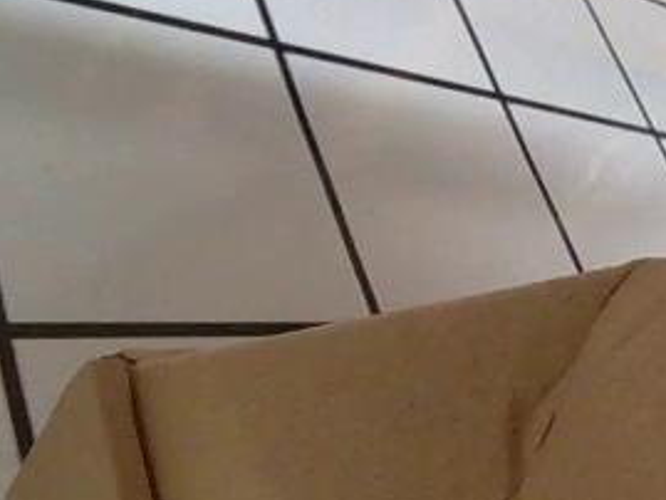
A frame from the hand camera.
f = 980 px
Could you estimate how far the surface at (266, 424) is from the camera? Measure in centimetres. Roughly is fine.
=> 12 cm
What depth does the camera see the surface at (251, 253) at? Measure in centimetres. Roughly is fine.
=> 26 cm
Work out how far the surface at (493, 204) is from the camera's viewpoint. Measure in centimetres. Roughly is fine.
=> 33 cm
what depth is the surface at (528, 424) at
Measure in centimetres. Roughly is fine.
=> 9 cm
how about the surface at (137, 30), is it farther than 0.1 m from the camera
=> Yes
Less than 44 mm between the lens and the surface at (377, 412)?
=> No
